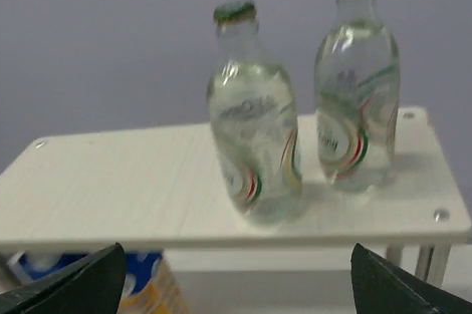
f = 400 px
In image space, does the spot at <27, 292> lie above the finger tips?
no
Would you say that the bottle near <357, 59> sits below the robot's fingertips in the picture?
no
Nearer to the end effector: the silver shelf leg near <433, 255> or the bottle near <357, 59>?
bottle
